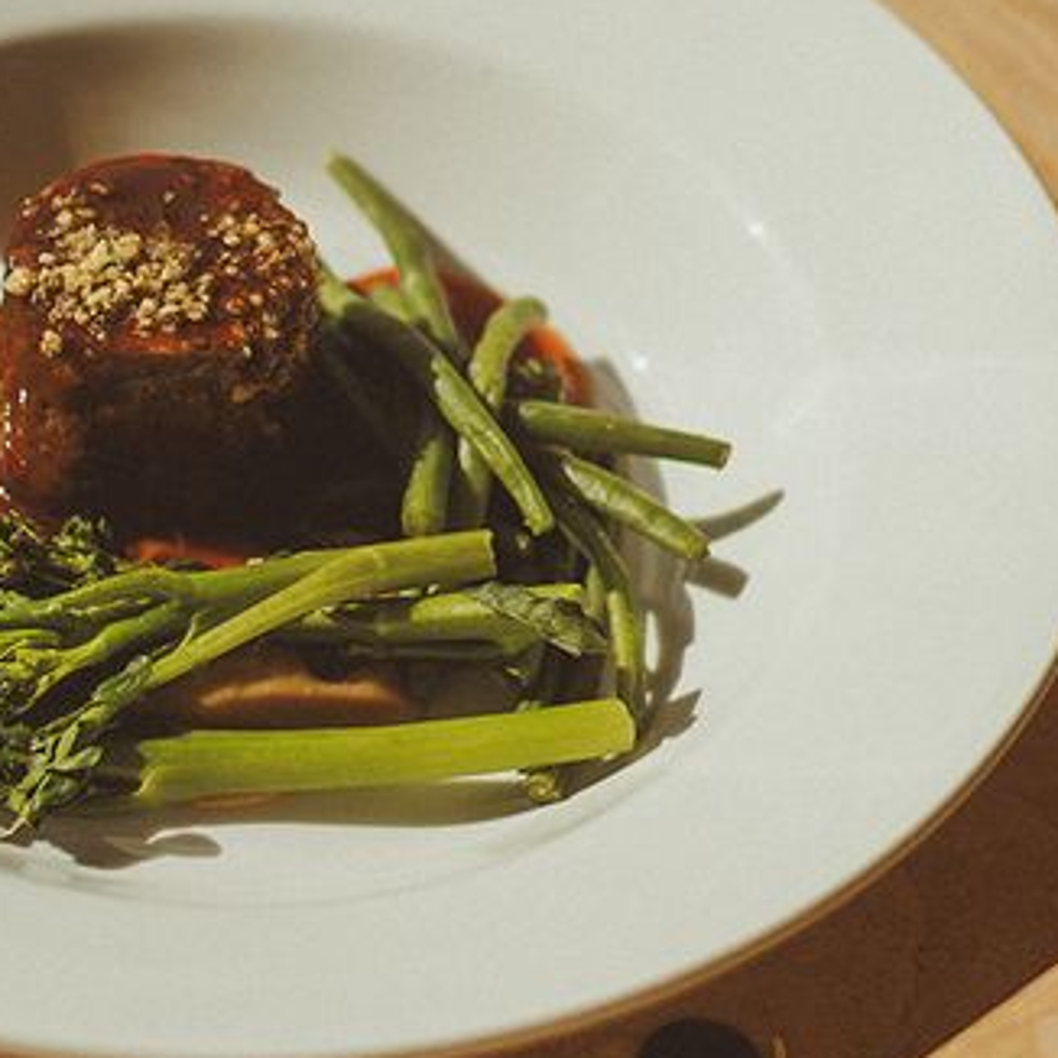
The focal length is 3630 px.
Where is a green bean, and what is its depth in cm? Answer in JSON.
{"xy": [449, 400], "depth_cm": 54.1}
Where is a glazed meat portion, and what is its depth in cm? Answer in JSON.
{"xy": [150, 345], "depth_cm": 52.5}
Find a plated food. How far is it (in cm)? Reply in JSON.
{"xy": [180, 455], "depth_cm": 54.4}
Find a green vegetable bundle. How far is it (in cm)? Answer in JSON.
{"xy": [121, 627], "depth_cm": 50.9}
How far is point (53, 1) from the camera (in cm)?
57.2
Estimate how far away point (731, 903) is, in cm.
45.6
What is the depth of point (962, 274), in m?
0.52
